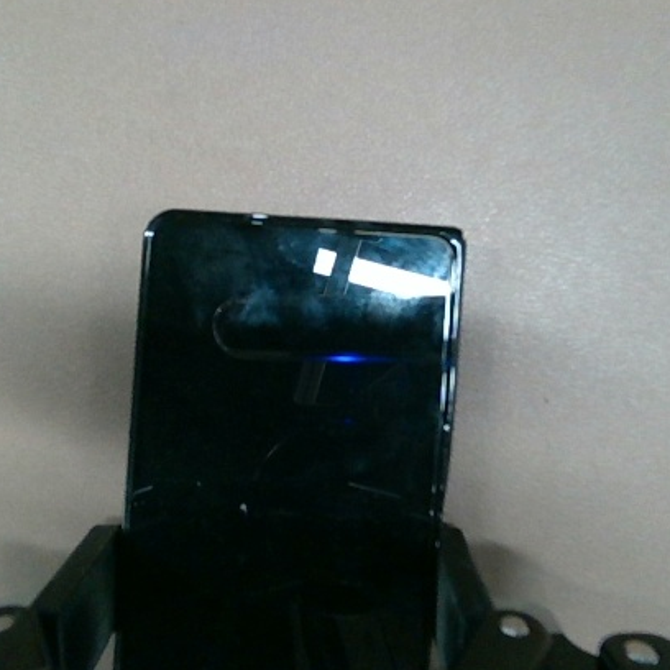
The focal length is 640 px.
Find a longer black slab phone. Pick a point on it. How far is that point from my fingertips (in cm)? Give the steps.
Where the fingertips would meet: pixel (280, 552), depth ≈ 16.4 cm
Longer black slab phone: pixel (298, 339), depth ≈ 12.5 cm
Forward = object depth − fingertip depth = 12.5 − 16.4 = -3.9 cm
Right of the fingertips ≈ 0.6 cm
Down from the fingertips ≈ -5.6 cm
Total distance = √(forward² + right² + down²) = √((-3.9)² + 0.6² + (-5.6)²) = 6.9 cm
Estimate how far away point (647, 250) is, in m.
0.145
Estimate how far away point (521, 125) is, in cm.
14.6
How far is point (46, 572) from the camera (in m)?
0.156
